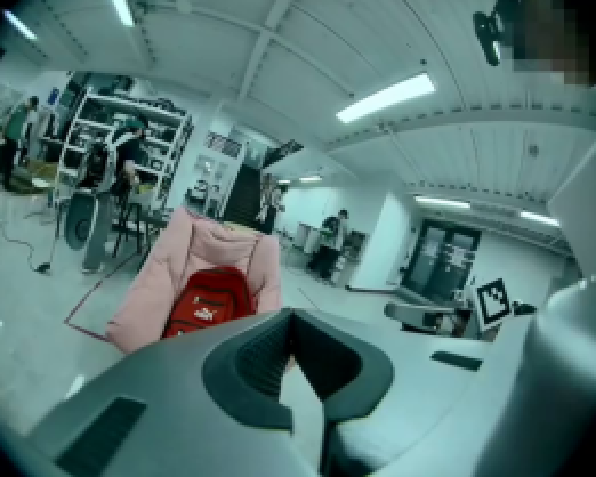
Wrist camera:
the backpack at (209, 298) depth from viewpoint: 0.61 m
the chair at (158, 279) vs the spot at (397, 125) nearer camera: the chair at (158, 279)
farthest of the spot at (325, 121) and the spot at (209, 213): the spot at (209, 213)
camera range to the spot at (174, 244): 0.62 m
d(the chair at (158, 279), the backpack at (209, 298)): 0.23 m
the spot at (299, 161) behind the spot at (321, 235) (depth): 1.00 m
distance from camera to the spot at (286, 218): 5.91 m
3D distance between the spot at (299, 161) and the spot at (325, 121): 2.32 m
